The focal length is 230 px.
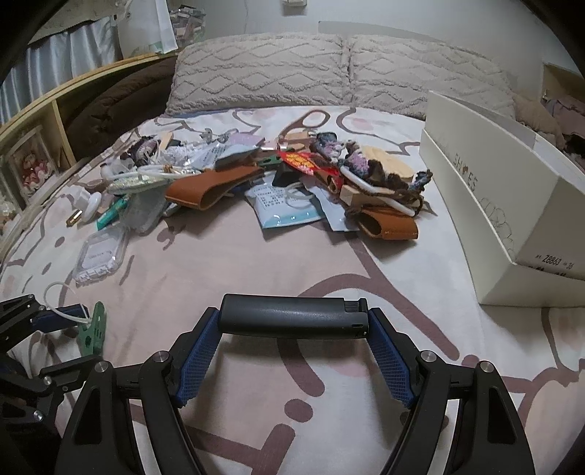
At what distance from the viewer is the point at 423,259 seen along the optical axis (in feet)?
0.53

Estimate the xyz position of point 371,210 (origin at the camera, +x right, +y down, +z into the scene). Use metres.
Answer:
(0.060, -0.032, 0.167)

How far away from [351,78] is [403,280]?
0.74 metres

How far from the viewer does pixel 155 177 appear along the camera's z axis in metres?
0.20

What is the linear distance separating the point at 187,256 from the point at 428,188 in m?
0.28

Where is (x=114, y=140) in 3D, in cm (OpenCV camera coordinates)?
(-57.6, -35.6, 48.3)

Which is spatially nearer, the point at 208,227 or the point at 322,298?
the point at 322,298

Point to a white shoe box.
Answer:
[511,204]

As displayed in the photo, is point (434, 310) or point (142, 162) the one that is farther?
point (142, 162)

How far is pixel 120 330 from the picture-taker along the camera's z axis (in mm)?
122

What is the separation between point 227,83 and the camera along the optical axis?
22.32 inches

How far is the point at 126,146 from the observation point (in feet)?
1.34

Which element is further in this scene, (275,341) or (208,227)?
(208,227)

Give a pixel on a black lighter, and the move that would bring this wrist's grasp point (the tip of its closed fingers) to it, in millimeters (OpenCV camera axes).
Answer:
(292, 316), offset (-2, -5, -22)

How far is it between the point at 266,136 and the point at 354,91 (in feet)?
1.46

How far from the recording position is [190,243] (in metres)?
0.18

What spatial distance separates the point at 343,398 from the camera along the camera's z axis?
96 millimetres

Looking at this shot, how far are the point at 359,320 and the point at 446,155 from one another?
0.24 meters

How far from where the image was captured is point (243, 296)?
11.8 centimetres
